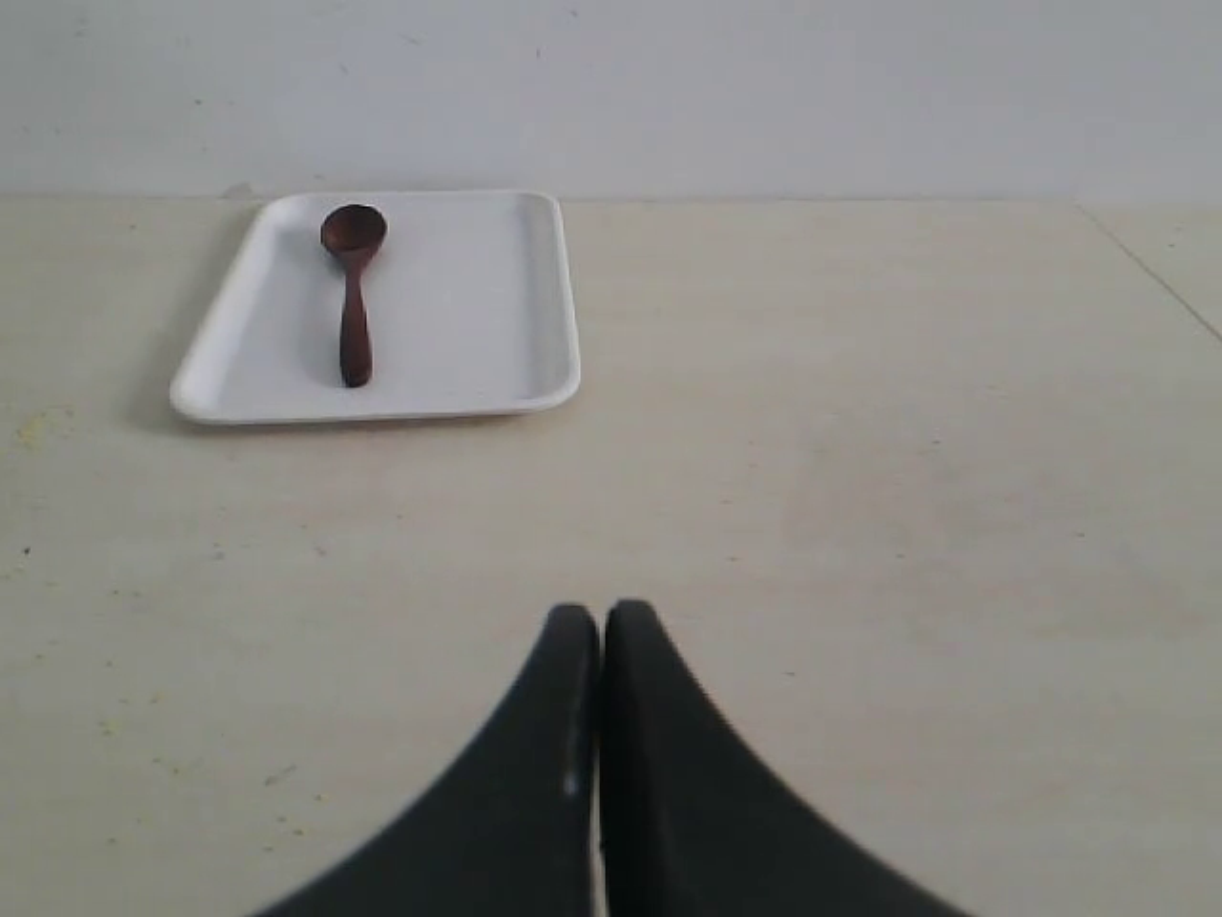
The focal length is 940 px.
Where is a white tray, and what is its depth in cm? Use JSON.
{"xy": [468, 295], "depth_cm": 54.9}
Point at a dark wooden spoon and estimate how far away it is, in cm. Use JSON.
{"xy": [354, 230], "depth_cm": 58.6}
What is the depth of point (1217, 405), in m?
0.474
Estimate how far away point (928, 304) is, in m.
0.553
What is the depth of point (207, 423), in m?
0.441
